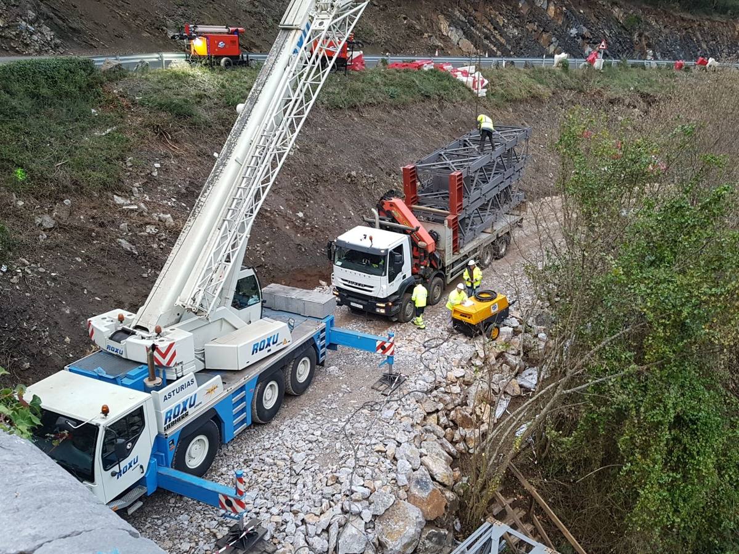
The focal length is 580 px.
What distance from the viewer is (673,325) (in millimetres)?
8266

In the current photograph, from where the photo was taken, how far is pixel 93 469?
6992mm

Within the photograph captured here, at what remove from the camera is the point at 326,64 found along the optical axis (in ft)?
37.8

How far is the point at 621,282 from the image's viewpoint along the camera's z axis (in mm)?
8625

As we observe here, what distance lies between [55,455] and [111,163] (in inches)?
415

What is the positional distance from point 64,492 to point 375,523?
244 inches

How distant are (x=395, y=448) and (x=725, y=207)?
6.65 m

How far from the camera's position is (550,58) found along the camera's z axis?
44938mm

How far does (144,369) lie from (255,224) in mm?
9334

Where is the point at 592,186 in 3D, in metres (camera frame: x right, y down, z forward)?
(3.99, -1.62, 10.45)

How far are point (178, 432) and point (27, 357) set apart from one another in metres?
4.87

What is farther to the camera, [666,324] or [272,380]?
[272,380]

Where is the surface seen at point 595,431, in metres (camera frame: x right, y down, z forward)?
(3.93, 2.69, 10.14)

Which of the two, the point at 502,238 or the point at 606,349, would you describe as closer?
the point at 606,349

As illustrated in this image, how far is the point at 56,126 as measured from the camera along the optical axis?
51.8 feet

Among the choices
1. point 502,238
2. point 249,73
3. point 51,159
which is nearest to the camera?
point 51,159

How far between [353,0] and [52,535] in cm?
1086

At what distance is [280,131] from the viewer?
402 inches

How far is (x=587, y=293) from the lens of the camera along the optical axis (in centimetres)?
947

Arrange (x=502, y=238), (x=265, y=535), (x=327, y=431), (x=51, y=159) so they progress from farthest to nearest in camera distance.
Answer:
(x=502, y=238) → (x=51, y=159) → (x=327, y=431) → (x=265, y=535)

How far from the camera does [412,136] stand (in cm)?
2508

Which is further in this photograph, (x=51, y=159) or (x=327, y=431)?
(x=51, y=159)

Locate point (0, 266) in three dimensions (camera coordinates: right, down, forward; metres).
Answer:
(-7.63, -0.22, 12.07)
